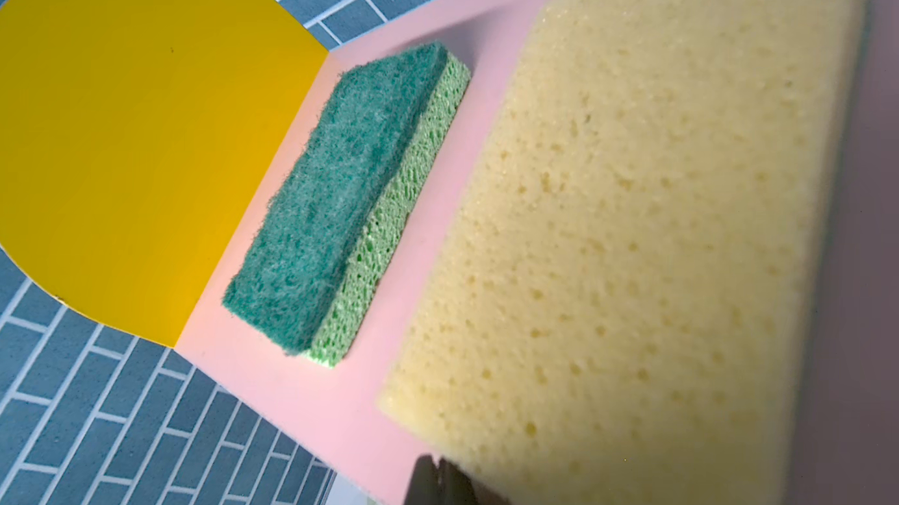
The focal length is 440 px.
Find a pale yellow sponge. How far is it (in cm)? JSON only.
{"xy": [599, 369], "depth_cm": 7.7}
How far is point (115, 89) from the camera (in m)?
0.221
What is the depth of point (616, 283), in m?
0.082
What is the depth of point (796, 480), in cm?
6.6
